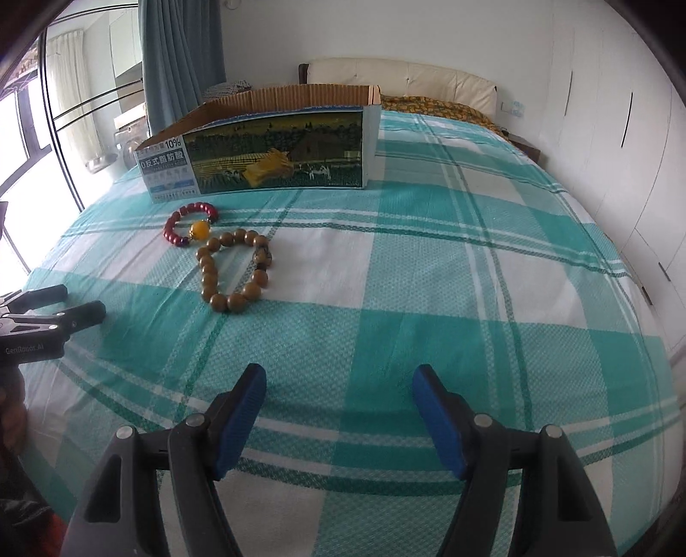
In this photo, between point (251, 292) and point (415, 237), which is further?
point (415, 237)

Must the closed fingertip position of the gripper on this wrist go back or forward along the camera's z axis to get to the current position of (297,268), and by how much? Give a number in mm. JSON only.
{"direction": "forward", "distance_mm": 44}

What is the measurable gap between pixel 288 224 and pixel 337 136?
0.302 feet

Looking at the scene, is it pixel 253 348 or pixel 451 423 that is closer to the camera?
pixel 451 423

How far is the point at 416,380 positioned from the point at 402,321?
0.04 meters

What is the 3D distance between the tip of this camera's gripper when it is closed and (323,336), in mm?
19

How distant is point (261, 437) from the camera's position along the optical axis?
4.05 inches

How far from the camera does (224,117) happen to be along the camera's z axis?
339 millimetres

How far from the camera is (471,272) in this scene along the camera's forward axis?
6.56 inches

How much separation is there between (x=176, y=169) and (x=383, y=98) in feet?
6.67

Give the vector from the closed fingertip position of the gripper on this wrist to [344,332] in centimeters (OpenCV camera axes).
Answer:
(0.2, -1.7, 1.1)

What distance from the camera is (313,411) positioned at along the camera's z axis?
0.366 feet

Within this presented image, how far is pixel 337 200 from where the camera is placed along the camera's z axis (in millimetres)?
229

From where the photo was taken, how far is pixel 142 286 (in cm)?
16.7

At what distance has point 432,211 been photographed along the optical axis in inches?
8.56

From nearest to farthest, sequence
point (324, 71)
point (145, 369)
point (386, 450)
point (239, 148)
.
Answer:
1. point (386, 450)
2. point (145, 369)
3. point (239, 148)
4. point (324, 71)

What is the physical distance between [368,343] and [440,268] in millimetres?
78

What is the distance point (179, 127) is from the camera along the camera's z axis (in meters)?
0.28

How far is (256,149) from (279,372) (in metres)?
0.21

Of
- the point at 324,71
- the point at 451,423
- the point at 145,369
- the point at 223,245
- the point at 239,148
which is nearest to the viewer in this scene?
the point at 451,423

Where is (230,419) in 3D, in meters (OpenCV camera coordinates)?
(-0.035, 0.040, 0.074)

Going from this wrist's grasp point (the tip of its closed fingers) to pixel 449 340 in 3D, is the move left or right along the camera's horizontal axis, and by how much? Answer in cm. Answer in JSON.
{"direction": "right", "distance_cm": 6.0}

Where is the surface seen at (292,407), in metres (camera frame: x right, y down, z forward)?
(-0.021, 0.051, 0.113)

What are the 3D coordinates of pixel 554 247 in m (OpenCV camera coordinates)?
(0.209, -0.048, 0.188)

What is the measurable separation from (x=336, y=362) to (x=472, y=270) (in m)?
0.12

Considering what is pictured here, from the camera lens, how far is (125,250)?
20.4 centimetres
